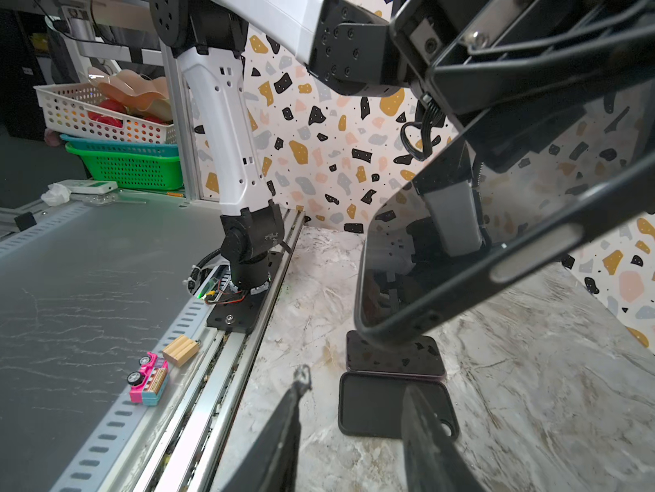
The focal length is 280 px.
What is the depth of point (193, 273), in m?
0.49
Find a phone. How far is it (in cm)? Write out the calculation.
Position in the image: (425, 366)
Edge pixels: (346, 351), (441, 358)
Apparent span = √((441 − 346)² + (358 − 351)²) = 95 px
Actual span ≈ 14.6 cm
Distance = focal length × actual span / apparent span = 280 × 14.6 / 95 = 43.0 cm
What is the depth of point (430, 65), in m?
0.13
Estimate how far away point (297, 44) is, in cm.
24.2
